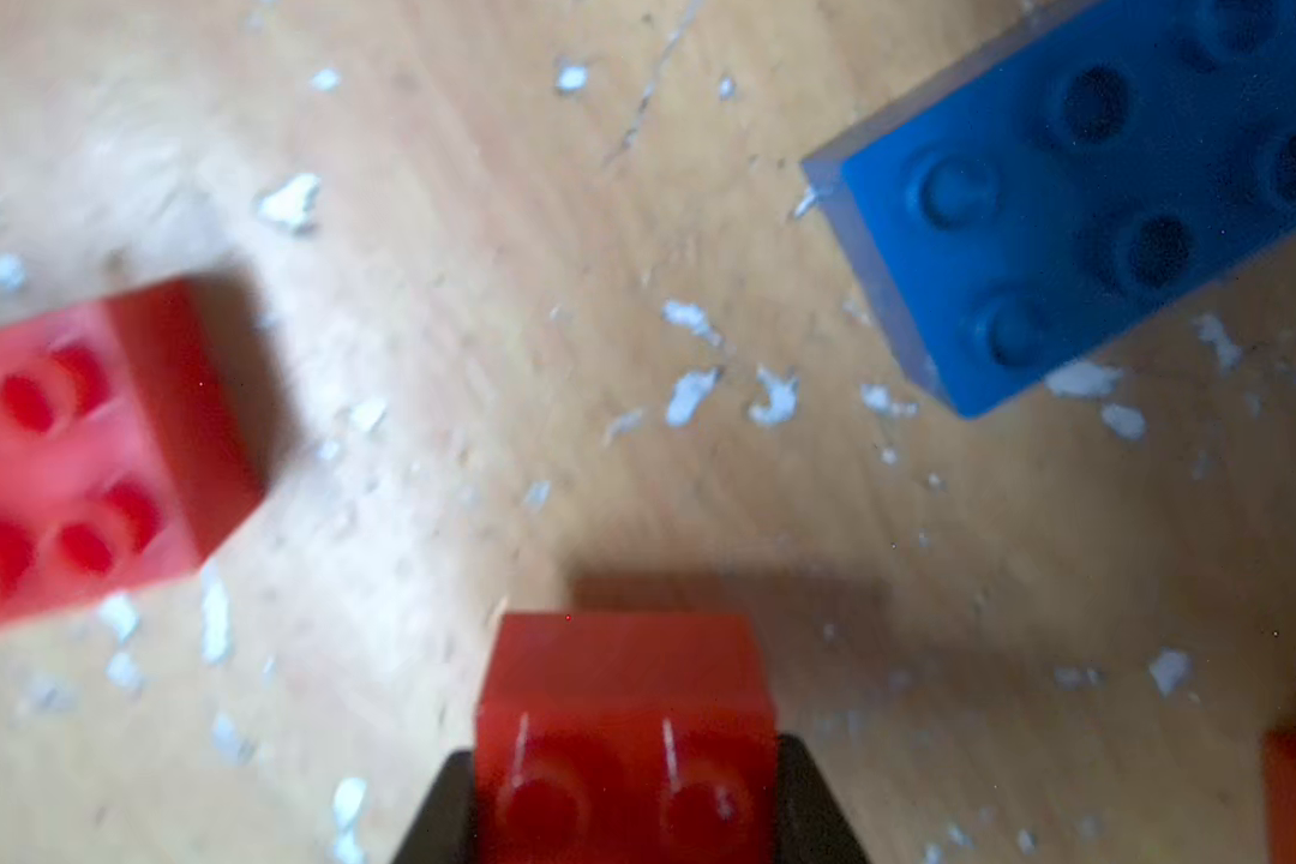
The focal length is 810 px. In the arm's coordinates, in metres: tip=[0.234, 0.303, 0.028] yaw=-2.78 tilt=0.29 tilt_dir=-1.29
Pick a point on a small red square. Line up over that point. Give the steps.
Small red square: at (628, 813)
Where the gripper would land: (601, 791)
Offset right in the image ≈ 0.003 m
Offset up in the image ≈ 0.007 m (measured parallel to the ground, though from here the point appears below the landing spot)
Image right, in the arm's axes = (cos(yaw), sin(yaw)) = (cos(-2.78), sin(-2.78)) = (-0.935, -0.354)
Image up, in the arm's axes = (-sin(yaw), cos(yaw)) = (0.354, -0.935)
Move = offset right * image right + offset up * image up = 0.003 * (-0.935, -0.354) + 0.007 * (0.354, -0.935) = (0.000, -0.008) m
Target = tip + move = (0.234, 0.303) + (0.000, -0.008) = (0.234, 0.295) m
Length of the move = sqrt(0.000^2 + (-0.008)^2) = 0.008 m
Lined up already (within 0.02 m)? 0.008 < 0.02, so yes
